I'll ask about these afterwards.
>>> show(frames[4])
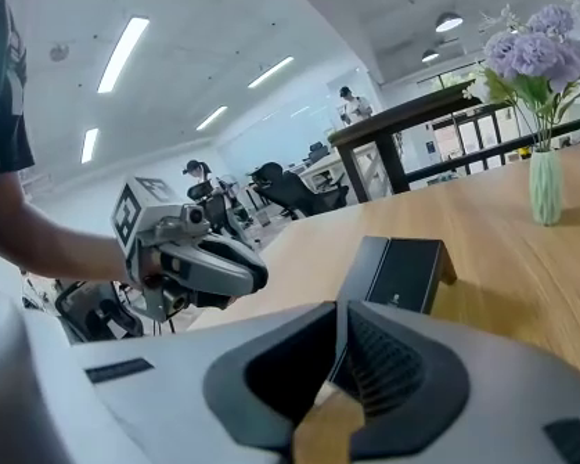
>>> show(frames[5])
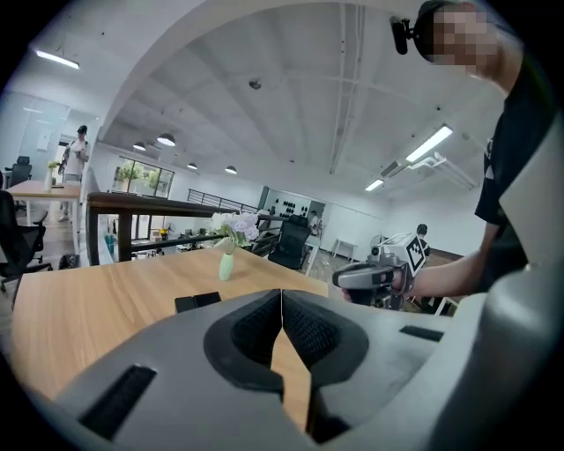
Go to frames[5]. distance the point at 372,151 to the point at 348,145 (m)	0.670
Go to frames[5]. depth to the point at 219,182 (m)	6.395
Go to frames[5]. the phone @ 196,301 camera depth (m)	0.270
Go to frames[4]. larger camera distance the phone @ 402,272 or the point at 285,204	point at 285,204
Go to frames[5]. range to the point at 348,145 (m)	3.115
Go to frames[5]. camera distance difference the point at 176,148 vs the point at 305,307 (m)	4.592
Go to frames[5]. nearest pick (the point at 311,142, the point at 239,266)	point at 239,266
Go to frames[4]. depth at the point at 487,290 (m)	0.198
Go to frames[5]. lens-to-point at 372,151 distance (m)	2.916
